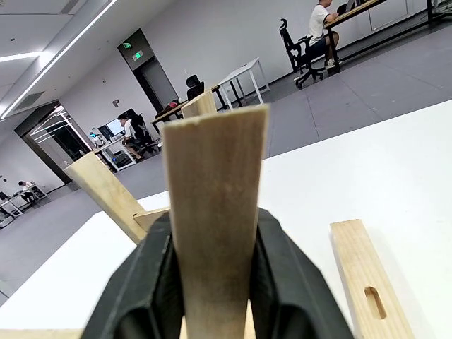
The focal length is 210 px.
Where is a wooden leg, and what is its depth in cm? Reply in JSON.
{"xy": [212, 152], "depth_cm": 5.4}
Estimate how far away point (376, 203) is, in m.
0.289
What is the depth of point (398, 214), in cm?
26.2
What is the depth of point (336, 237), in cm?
25.4
